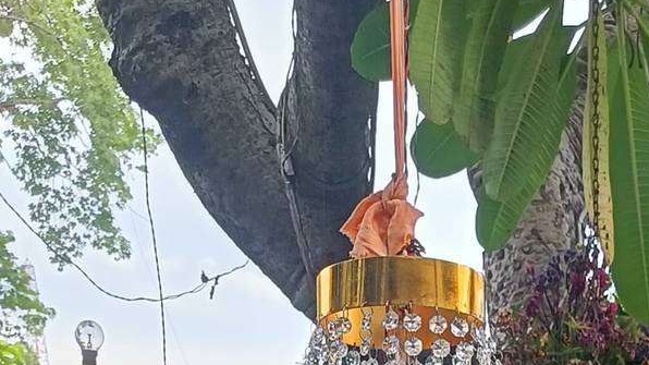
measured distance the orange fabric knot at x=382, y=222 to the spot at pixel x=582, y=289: 0.8 m
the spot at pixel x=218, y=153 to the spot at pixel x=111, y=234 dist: 1.1 m
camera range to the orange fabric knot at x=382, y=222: 1.8 m
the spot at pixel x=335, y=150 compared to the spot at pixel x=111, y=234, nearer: the spot at pixel x=335, y=150
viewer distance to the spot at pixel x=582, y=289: 2.6 m
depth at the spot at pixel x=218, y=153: 2.5 m
